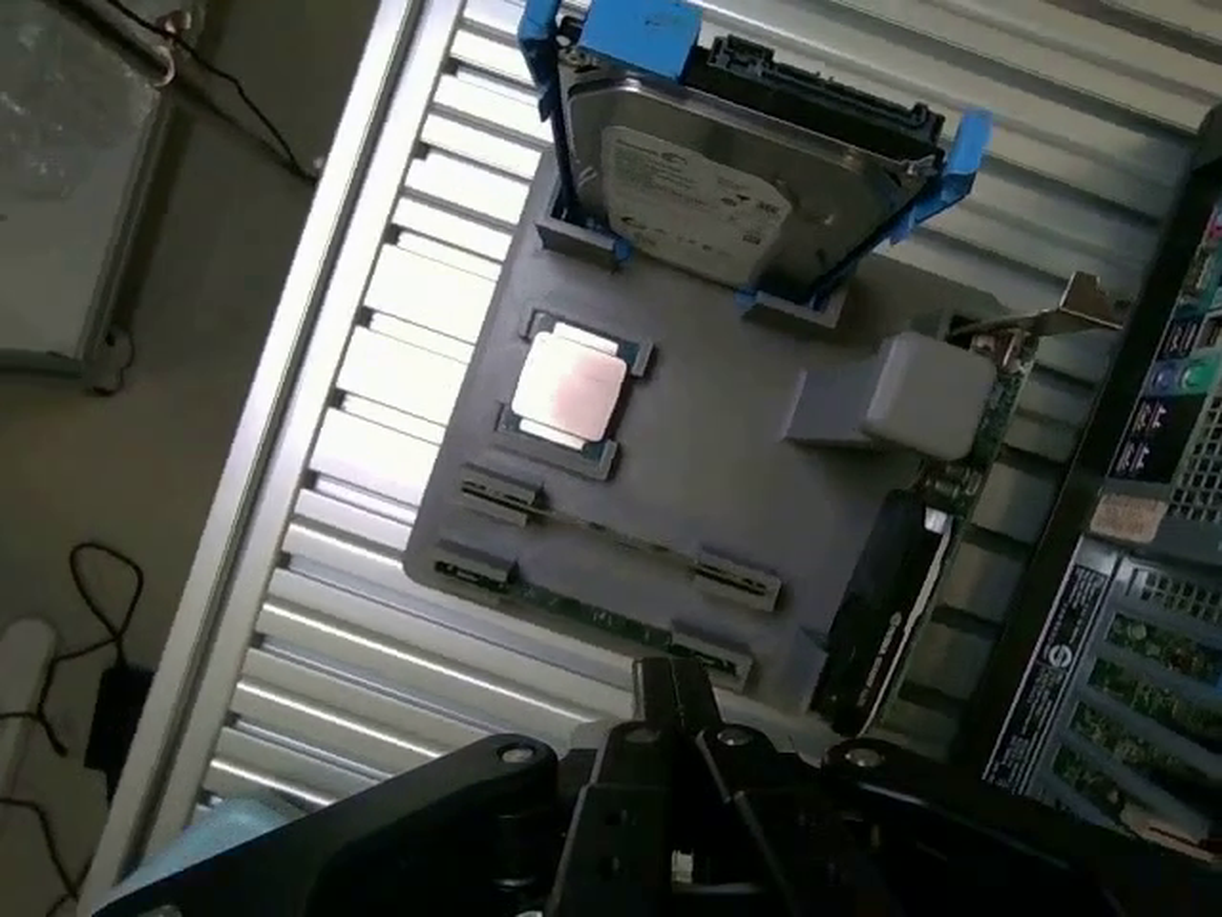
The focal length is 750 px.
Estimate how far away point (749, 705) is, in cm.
34.4
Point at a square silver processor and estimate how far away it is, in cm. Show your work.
Position in the image: (566, 396)
Edges: (551, 439), (587, 332)
Size in pixels = sqrt((587 - 551)^2 + (439 - 332)^2) = 113 px
Real size ≈ 4.8 cm
Distance = focal length * real size / size in pixels = 750 * 4.8 / 113 = 31.9 cm
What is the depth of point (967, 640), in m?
0.346
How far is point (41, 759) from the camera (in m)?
1.235
